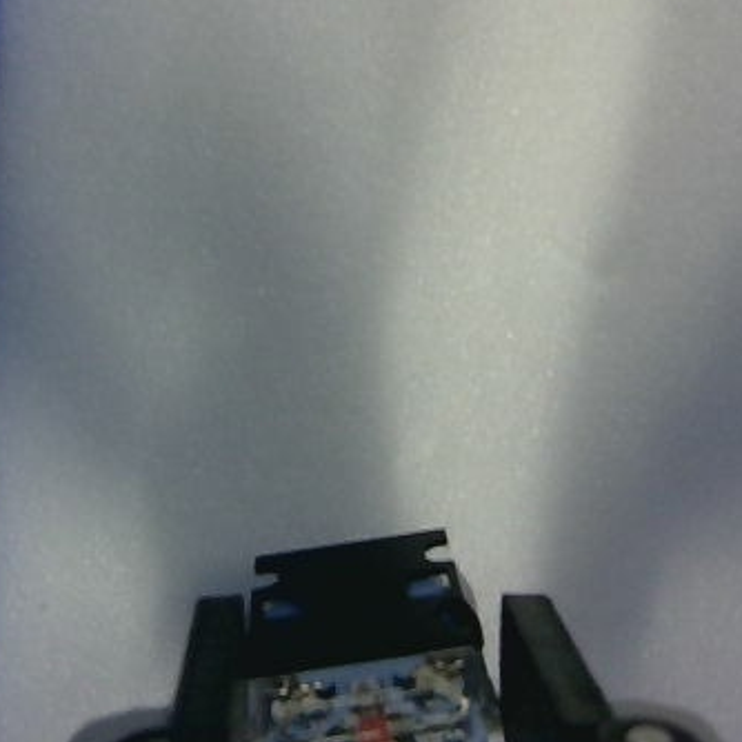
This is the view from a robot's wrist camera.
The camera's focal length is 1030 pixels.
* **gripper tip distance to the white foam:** 8 cm
